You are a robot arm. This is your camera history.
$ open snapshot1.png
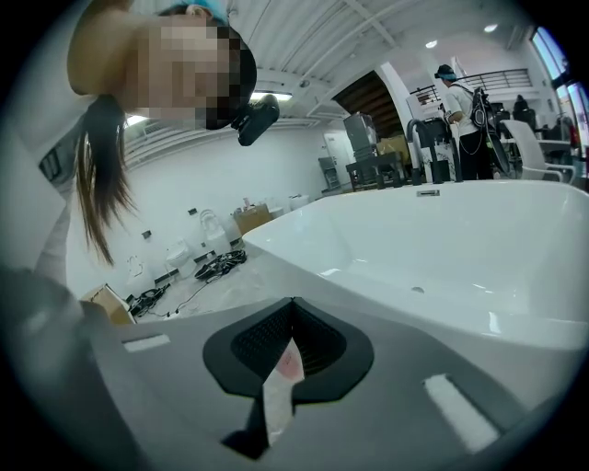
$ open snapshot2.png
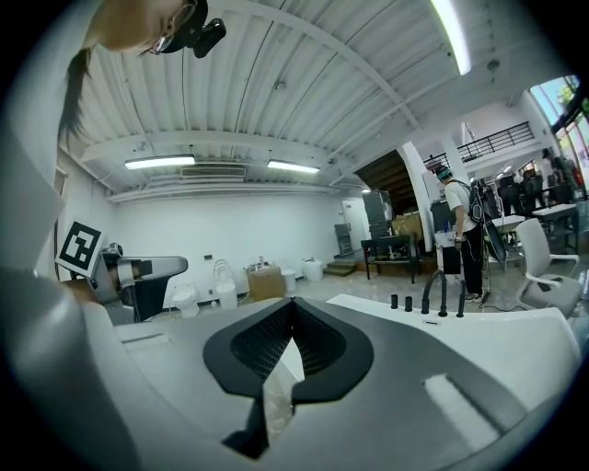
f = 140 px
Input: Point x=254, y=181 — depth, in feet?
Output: 11.8
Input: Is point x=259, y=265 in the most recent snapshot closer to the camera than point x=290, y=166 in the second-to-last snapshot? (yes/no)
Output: yes
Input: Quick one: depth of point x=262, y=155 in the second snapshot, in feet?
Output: 8.2
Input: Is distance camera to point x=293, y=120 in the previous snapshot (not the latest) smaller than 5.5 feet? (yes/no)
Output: no
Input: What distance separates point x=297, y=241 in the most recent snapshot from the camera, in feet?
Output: 12.6
